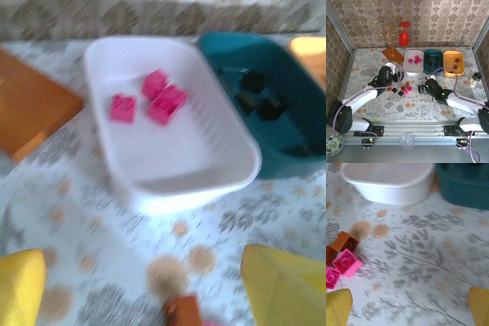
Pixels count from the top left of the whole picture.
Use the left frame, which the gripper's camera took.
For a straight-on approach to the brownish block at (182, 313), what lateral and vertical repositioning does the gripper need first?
right by 3.4 cm and down by 13.1 cm
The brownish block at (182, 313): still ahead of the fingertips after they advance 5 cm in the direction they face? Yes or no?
yes
